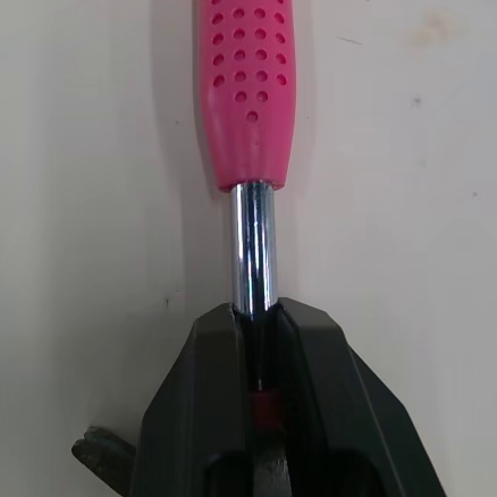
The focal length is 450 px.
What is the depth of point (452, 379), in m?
0.098
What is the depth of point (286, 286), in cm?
9.7
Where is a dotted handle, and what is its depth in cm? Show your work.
Location: (247, 93)
Opposite edges: (200, 95), (295, 94)
Size in the image = √((295 − 200)² + (95 − 94)²) = 95 px
Actual size ≈ 2.0 cm
Distance from the camera = focal length × actual size / size in the image = 450 × 2.0 / 95 = 9.5 cm
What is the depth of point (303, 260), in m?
0.098
